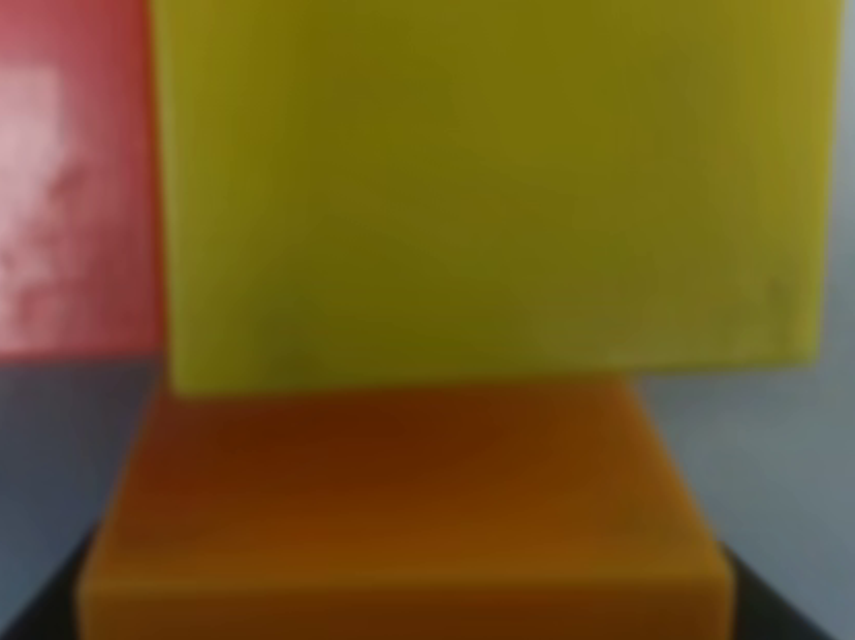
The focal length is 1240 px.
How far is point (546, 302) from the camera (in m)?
0.080
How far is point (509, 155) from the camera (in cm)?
7.8
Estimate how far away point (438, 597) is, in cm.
8.5
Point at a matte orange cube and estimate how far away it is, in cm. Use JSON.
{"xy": [455, 562], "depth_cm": 8.5}
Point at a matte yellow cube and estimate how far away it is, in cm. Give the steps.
Position in the image: (500, 5)
Opposite edges: (157, 71), (835, 71)
Span in the image = 835 - 157 = 678 px
Actual span ≈ 4.2 cm
Distance = focal length · actual span / span in the image = 1240 · 4.2 / 678 = 7.7 cm
